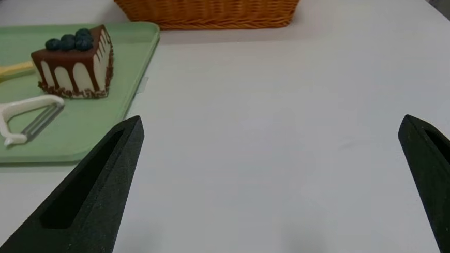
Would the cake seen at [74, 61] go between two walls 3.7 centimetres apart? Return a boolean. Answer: False
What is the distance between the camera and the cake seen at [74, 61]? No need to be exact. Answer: The scene depth at the cake seen at [74, 61] is 31 centimetres.
